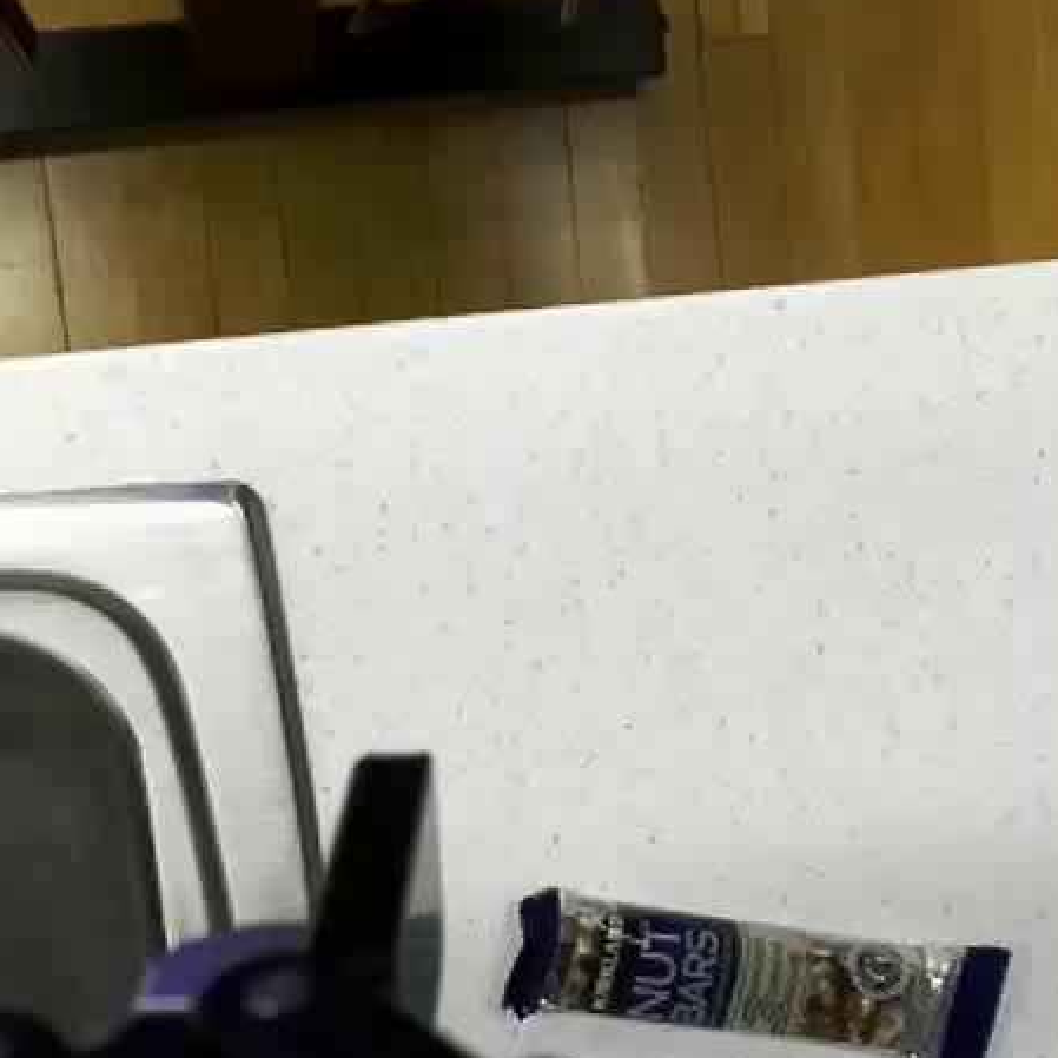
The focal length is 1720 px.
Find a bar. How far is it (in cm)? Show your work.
Pixel: (757, 981)
Edge pixels: (517, 948), (998, 1016)
Apparent size = sqrt((998 - 517)^2 + (1016 - 948)^2) = 486 px
Real size: about 16.2 cm
Depth = focal length * real size / apparent size = 1720 * 16.2 / 486 = 57.3 cm
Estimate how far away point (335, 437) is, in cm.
52.4
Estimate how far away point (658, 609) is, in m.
0.545
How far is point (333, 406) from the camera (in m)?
0.524
